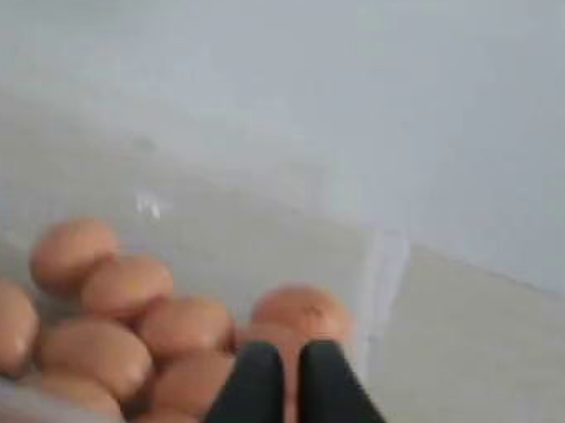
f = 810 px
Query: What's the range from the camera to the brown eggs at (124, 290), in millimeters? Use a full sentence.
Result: The brown eggs at (124, 290) lies at roughly 439 mm from the camera.
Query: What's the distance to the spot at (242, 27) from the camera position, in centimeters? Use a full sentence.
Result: Measured from the camera, the spot at (242, 27) is 65.0 cm away.
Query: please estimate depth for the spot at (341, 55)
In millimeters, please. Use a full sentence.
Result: The distance from the camera to the spot at (341, 55) is 639 mm.
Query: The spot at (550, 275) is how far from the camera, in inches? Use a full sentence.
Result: Looking through the camera, the spot at (550, 275) is about 26.4 in away.
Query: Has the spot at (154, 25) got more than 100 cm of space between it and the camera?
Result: no
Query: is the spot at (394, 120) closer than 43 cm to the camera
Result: no
